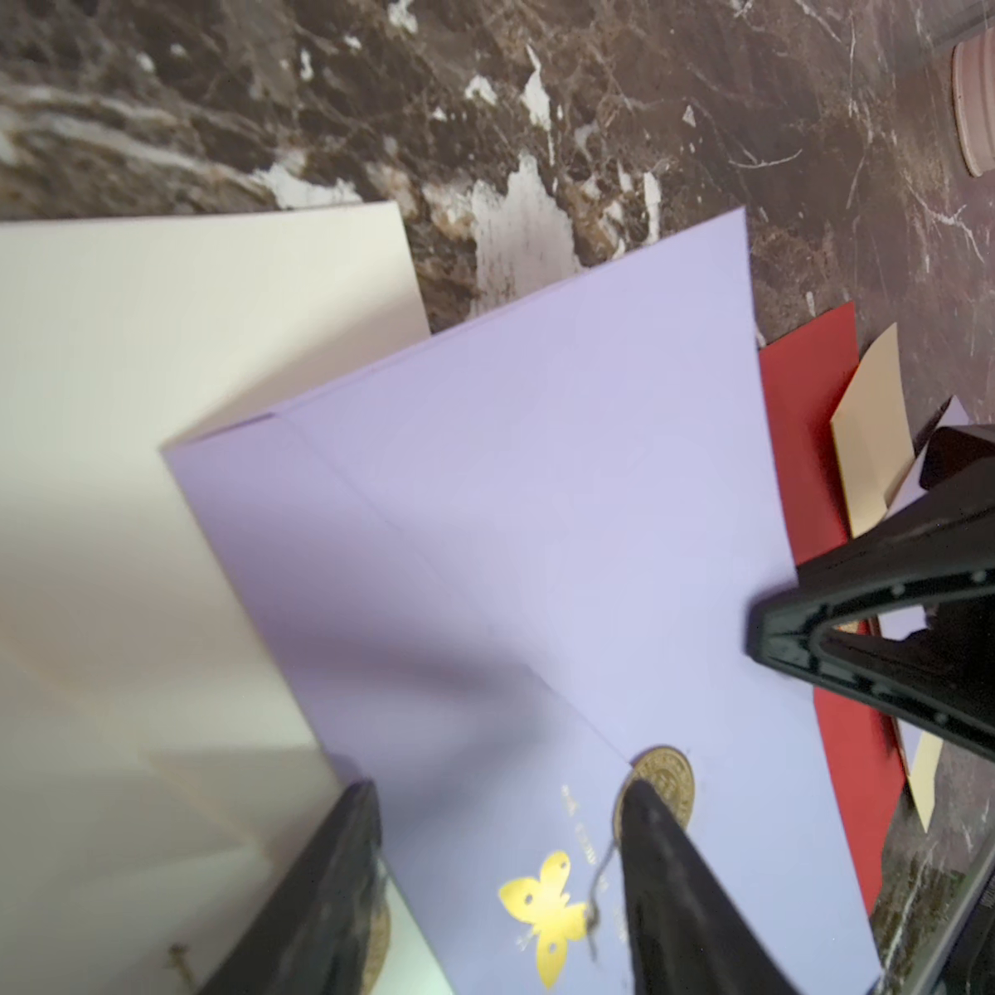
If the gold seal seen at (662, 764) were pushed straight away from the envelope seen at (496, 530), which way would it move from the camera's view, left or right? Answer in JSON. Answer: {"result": "right"}
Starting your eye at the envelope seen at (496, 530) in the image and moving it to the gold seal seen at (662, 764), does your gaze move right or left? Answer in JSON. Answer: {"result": "right"}
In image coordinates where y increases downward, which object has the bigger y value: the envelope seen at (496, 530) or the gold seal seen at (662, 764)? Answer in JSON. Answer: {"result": "the gold seal"}
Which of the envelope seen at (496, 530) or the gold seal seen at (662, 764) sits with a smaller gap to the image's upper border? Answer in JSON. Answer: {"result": "the envelope"}
